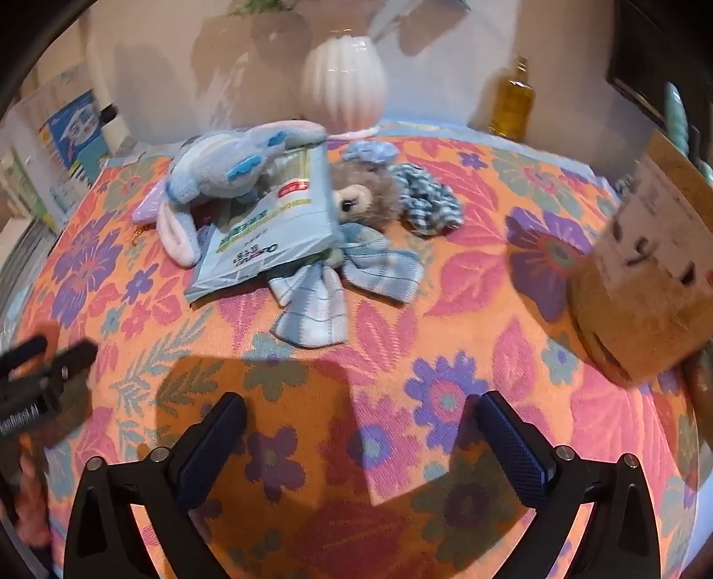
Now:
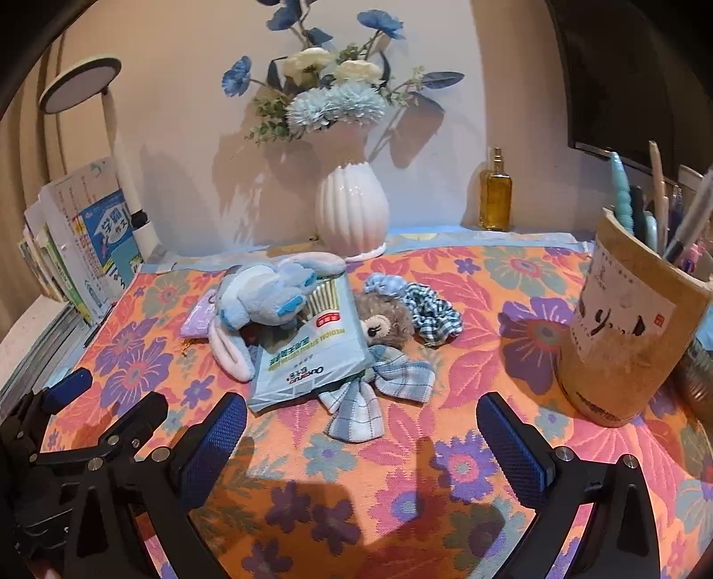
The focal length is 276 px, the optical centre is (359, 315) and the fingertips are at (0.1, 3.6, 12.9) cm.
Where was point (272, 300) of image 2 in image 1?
[224, 160]
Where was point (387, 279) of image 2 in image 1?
[373, 144]
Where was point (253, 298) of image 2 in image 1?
[204, 163]
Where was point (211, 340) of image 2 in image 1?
[157, 222]
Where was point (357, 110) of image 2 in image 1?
out of view
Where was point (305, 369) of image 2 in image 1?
[256, 247]
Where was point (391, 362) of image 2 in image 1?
[368, 245]
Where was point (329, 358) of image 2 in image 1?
[286, 233]
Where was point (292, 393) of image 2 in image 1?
[236, 277]
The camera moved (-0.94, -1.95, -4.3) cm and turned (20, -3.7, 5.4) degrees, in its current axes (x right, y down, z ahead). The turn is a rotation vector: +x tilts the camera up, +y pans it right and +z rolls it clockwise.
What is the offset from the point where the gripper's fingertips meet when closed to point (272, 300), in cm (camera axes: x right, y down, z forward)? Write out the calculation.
In image 1: (224, 160)
Lens distortion: too large to triangulate
Depth ≈ 19.1 cm
Right of the camera ≈ -6.2 cm
Down from the camera ≈ -1.1 cm
From the fingertips = (right, down, depth) - fingertips = (-6.2, -1.1, 19.1) - (0.1, 3.6, 12.9) = (-6.3, -4.7, 6.2) cm
If I closed now, would that point be between the fingertips? no
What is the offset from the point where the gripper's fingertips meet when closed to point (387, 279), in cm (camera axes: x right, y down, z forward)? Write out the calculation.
In image 1: (373, 144)
Lens distortion: too large to triangulate
Depth ≈ 20.0 cm
Right of the camera = (x - centre x) * depth / focal length = (387 - 359) * 20.0 / 276 = 2.0 cm
Down from the camera = (y - centre y) * depth / focal length = (279 - 315) * 20.0 / 276 = -2.6 cm
From the fingertips = (right, down, depth) - fingertips = (2.0, -2.6, 20.0) - (0.1, 3.6, 12.9) = (1.9, -6.2, 7.1) cm
If I closed now, would that point be between the fingertips? no
